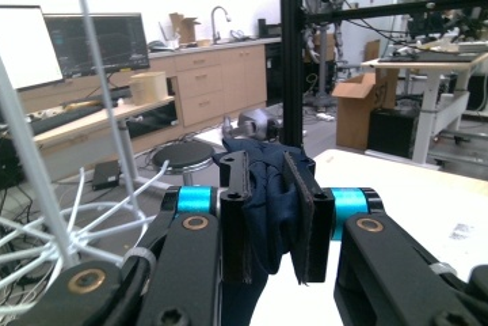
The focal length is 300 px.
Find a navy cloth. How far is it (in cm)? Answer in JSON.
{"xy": [270, 208], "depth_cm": 8.6}
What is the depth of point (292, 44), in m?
1.398
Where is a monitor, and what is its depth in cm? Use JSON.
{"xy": [121, 37], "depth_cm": 173.0}
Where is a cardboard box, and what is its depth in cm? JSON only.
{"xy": [363, 93], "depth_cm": 213.2}
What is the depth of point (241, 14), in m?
3.592
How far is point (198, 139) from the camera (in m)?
2.863
